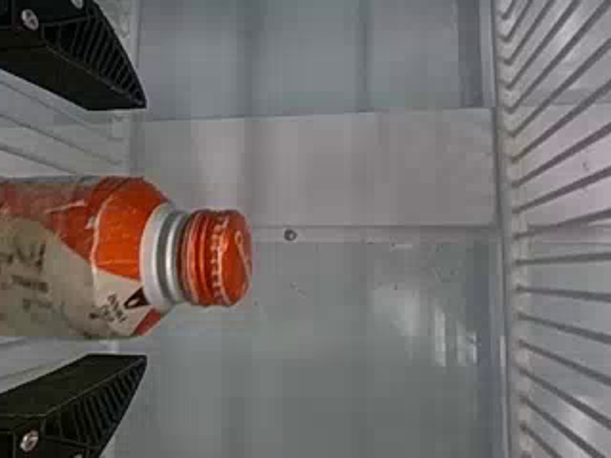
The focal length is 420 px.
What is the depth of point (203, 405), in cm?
31.1
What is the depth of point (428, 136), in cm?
29.7
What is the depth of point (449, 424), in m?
0.284
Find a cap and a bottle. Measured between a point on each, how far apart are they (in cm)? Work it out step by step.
Cap: at (218, 258), depth: about 14.5 cm
Bottle: at (58, 258), depth: about 13.8 cm
Gap across the image: about 5.2 cm
Depth gap = 14.5 - 13.8 = 0.7 cm
Distance = sqrt(gap across the image^2 + depth gap^2) = sqrt(5.2^2 + 0.7^2) = 5.2 cm
